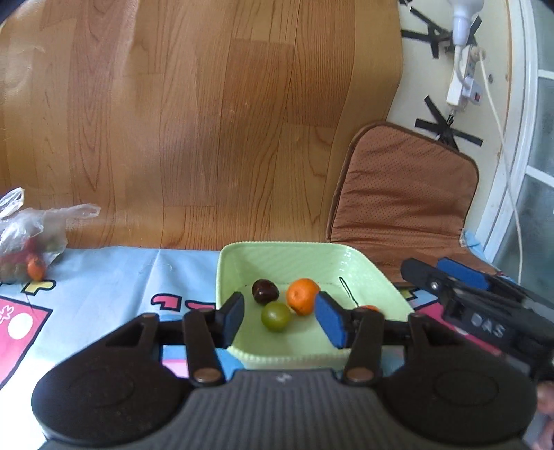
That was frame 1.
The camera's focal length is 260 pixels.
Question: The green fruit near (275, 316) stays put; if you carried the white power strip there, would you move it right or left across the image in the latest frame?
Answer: Left

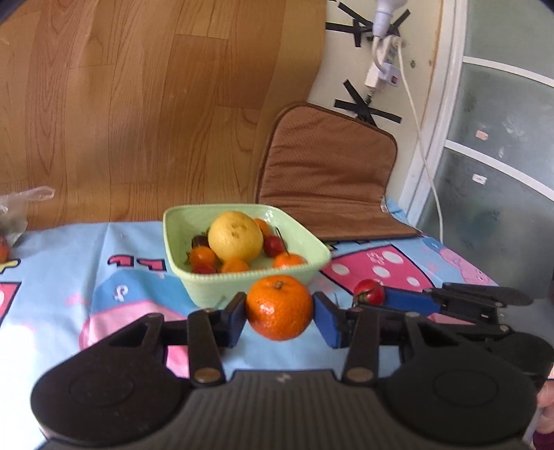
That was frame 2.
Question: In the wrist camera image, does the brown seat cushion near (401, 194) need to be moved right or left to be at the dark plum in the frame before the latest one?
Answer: Left

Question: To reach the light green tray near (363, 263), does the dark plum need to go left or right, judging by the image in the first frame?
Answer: Right

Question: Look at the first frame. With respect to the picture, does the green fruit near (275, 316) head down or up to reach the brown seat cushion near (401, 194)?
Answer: Up

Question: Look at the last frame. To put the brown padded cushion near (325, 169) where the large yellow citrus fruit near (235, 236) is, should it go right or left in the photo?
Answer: Left

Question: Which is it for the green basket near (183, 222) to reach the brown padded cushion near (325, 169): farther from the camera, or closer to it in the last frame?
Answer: Farther

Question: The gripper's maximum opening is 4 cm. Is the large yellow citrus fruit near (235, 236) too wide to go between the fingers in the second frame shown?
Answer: Yes

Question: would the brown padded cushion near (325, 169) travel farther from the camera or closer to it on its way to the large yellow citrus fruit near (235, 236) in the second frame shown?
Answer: Closer

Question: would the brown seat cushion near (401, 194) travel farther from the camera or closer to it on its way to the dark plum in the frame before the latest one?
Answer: Closer

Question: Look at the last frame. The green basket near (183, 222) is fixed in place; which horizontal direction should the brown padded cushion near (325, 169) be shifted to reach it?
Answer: Left

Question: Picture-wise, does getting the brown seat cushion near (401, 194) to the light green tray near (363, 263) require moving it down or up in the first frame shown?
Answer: Down

